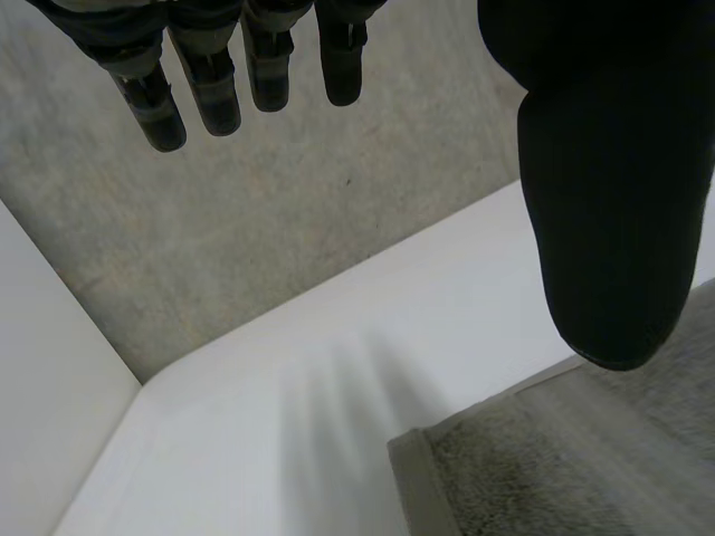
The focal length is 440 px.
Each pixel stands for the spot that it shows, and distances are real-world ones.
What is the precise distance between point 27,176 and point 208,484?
1.386 ft

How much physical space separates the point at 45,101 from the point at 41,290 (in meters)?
0.209

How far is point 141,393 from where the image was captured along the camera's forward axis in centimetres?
52.1

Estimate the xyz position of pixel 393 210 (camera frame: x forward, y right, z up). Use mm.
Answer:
(572, 46, 80)

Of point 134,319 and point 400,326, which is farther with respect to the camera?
point 134,319

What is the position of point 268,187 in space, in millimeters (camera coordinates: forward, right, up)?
(539, -110, 104)

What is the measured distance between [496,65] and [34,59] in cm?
52.8

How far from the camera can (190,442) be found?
0.356 metres

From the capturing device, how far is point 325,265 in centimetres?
57.5

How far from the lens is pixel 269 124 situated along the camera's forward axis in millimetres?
521

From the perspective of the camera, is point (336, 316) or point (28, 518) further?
point (336, 316)

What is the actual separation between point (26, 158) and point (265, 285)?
0.993 ft

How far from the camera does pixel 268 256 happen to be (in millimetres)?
560

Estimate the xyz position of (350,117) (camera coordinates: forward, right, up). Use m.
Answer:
(0.534, -0.010, 0.188)

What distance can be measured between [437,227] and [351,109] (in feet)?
0.592

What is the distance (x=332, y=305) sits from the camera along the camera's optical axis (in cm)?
48.7

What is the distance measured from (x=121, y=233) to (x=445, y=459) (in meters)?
0.472

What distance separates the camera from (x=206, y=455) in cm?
32.7

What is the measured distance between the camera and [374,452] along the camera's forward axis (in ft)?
0.813

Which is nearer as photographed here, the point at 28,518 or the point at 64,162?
the point at 28,518

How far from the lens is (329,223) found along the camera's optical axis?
1.846ft
